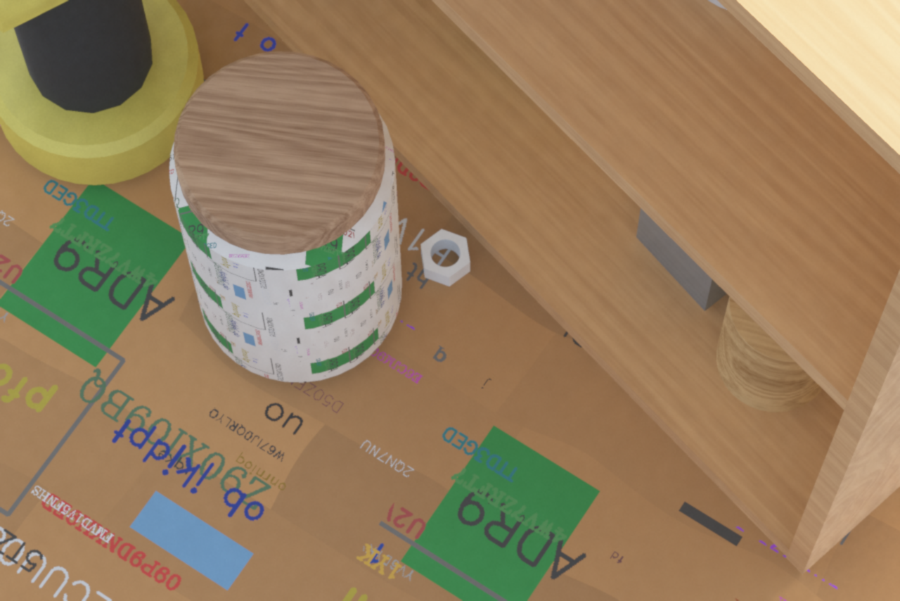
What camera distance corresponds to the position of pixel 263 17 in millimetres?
1166

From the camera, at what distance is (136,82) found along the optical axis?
1.111 meters

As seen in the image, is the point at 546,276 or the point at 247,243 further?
the point at 546,276

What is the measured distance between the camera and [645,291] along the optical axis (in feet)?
3.644

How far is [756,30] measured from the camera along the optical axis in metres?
0.766

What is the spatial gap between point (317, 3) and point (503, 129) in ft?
0.330

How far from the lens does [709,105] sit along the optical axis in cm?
94.7

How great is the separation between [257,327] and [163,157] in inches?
4.84

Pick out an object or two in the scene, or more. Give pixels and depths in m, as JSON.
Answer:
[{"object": "jar", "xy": [289, 214], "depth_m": 0.975}]

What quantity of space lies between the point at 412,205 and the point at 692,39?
0.701ft

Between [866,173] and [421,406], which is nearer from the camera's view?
[866,173]

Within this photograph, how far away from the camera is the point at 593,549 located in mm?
1079

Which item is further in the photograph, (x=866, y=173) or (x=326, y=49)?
(x=326, y=49)

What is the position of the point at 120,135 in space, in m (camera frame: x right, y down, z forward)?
(-0.137, -0.069, 1.110)

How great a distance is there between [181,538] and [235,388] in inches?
2.66

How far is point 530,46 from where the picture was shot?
0.956 meters

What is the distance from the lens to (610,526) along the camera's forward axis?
1083 millimetres

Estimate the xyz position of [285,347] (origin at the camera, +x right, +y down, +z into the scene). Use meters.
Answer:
(-0.066, 0.019, 1.063)
